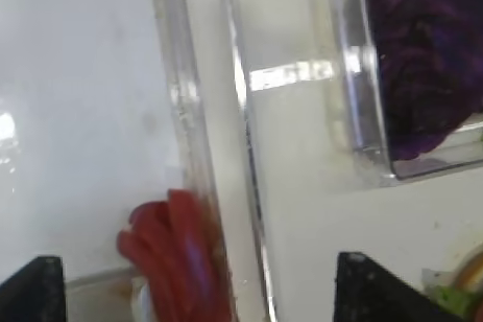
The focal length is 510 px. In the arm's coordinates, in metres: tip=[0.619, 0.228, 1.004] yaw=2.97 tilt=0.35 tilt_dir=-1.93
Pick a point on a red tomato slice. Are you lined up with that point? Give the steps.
Red tomato slice: pixel (131, 248)
Where the gripper would land: (180, 223)
Error right in the image ≈ -0.023 m
Error up in the image ≈ -0.012 m
Image right, in the arm's axes = (cos(yaw), sin(yaw)) = (cos(2.97), sin(2.97)) = (-0.985, 0.171)
Image up, in the arm's axes = (-sin(yaw), cos(yaw)) = (-0.171, -0.985)
Move = error right * image right + error up * image up = -0.023 * (-0.985, 0.171) + (-0.012) * (-0.171, -0.985) = (0.025, 0.008) m
New position = tip + move = (0.619, 0.228) + (0.025, 0.008) = (0.644, 0.236) m
Distance to move = sqrt(0.025^2 + 0.008^2) = 0.026 m
Lined up (within 0.02 m)? 0.026 >= 0.02, so no
